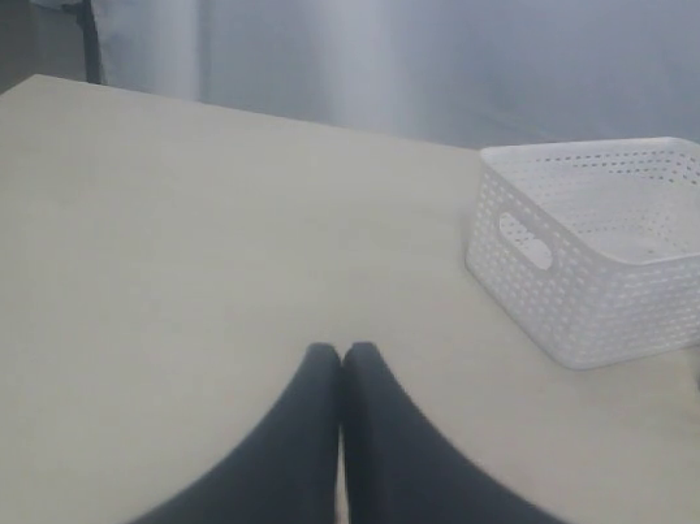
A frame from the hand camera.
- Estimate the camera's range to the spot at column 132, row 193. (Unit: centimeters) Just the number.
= 51.3
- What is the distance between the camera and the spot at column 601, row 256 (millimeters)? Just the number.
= 364
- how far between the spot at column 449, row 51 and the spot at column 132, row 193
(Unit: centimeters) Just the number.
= 55.0
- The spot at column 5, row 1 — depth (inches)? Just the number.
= 127.3
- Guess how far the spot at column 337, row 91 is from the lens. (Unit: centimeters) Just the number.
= 91.5
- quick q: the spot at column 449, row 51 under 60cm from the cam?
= no
